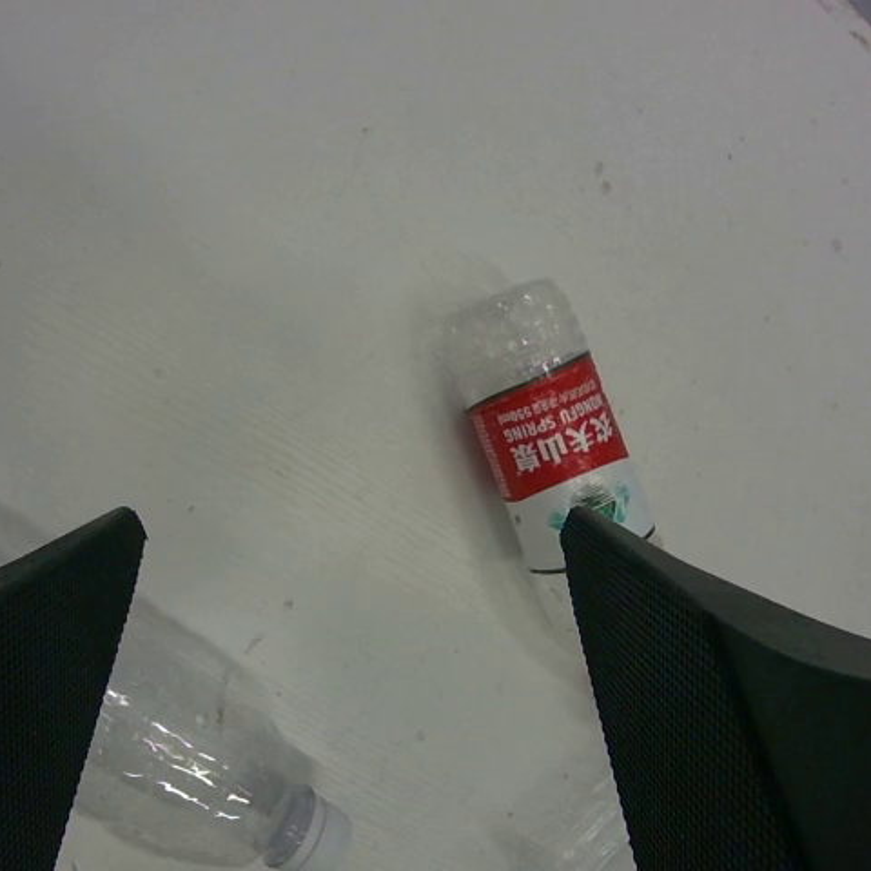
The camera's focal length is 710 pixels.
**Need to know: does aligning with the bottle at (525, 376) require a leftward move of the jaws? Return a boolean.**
False

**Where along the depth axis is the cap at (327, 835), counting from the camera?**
Roughly 27.9 centimetres.

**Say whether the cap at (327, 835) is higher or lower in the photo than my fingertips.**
The cap at (327, 835) is lower in the photo.

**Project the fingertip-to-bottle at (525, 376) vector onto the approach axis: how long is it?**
14.5 centimetres ahead.

